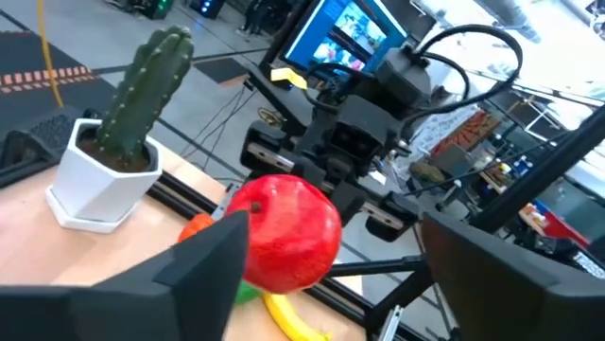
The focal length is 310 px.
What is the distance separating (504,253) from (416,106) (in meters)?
0.25

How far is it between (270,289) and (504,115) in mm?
5356

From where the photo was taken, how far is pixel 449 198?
5123 millimetres

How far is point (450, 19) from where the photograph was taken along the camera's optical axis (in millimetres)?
4389

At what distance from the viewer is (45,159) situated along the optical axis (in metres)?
0.52

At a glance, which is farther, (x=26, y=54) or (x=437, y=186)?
(x=437, y=186)

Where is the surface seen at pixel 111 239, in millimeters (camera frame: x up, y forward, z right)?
(-109, 504, -322)

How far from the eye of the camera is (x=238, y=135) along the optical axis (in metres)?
3.11

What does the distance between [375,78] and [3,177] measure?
55.6cm

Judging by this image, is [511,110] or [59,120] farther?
[511,110]

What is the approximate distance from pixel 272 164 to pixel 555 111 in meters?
5.33

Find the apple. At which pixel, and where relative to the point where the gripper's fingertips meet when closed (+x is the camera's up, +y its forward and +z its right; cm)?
(287, 232), offset (-1.5, 7.0, -2.0)

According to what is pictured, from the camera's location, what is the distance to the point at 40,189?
0.49 meters

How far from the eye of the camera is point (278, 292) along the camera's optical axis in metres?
0.20

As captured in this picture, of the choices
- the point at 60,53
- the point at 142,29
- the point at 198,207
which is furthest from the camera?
the point at 142,29

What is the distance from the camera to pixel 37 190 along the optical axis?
1.603 feet

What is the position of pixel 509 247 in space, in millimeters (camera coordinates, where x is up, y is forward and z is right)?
(-18, 74, 50)

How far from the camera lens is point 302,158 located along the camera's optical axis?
0.28 metres
